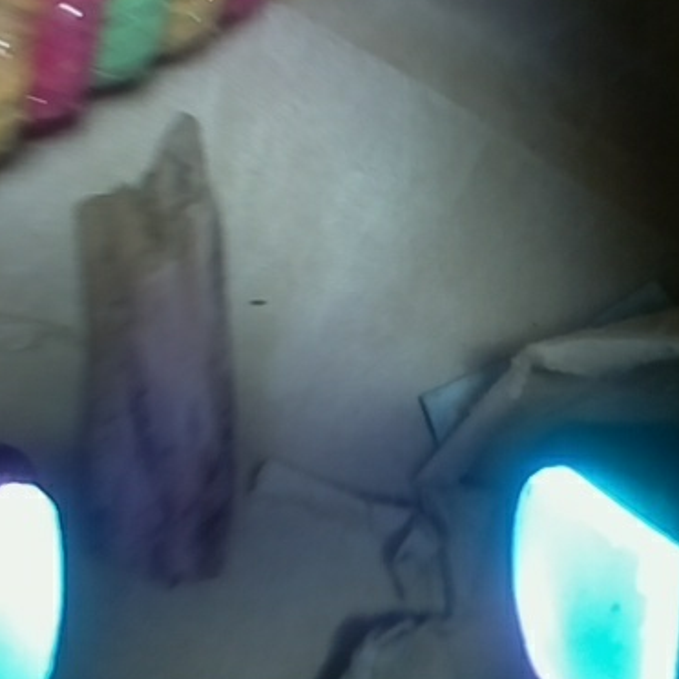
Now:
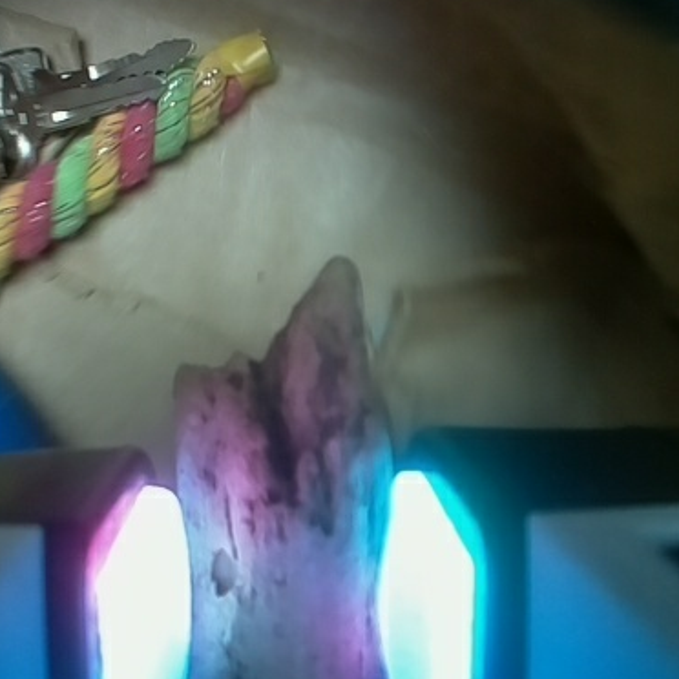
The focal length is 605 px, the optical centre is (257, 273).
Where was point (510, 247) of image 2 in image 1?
[641, 287]
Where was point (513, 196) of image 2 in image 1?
[652, 210]
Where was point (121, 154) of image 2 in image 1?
[32, 56]
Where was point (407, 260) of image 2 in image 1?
[494, 294]
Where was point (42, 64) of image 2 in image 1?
out of view
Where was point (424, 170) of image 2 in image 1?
[530, 155]
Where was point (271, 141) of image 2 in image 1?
[296, 77]
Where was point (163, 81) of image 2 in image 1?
out of view
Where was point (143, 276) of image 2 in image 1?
[53, 287]
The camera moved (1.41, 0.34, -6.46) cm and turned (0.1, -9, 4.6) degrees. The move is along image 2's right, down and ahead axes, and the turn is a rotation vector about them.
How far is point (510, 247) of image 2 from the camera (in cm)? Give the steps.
In image 1: (641, 287)
Lens distortion: too large to triangulate
Depth ≈ 15.0 cm
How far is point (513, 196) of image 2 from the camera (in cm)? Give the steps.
In image 1: (652, 210)
Lens distortion: too large to triangulate
Depth ≈ 15.0 cm
